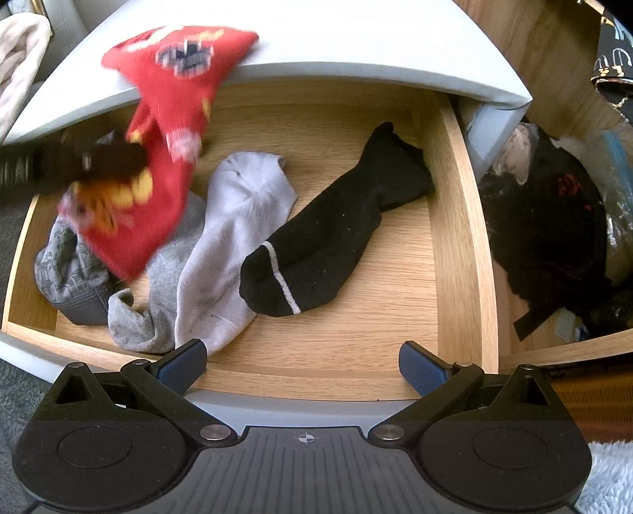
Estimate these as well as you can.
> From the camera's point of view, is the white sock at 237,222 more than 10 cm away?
Yes
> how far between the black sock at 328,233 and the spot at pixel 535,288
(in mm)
422 mm
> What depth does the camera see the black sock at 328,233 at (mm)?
202 mm
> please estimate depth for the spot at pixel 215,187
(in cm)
22.6 cm
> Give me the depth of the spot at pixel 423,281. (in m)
0.214 m
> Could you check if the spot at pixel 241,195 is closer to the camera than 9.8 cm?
No
